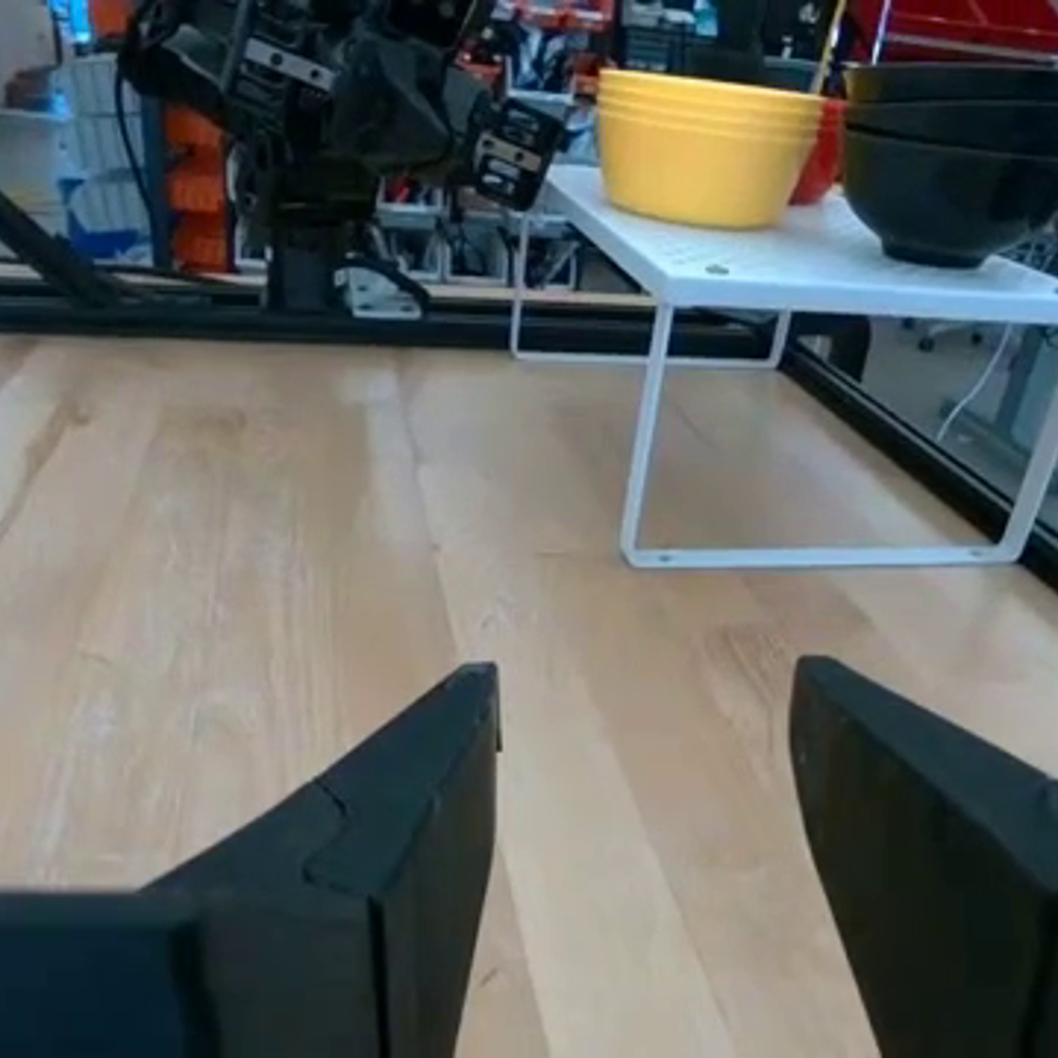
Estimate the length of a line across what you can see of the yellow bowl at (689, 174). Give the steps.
True size ≈ 9.8 cm
Edges: (601, 159), (790, 186)
Size in the image = √((790 − 601)² + (186 − 159)²) = 191 px
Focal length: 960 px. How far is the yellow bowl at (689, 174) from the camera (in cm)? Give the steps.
Depth = focal length × true size / size in the image = 960 × 9.8 / 191 = 49.3 cm
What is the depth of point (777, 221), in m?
0.507
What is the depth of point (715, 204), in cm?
47.7
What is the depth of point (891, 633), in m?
0.418
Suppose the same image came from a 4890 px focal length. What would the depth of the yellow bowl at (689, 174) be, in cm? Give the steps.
Depth = focal length × true size / size in the image = 4890 × 9.8 / 191 = 250.9 cm
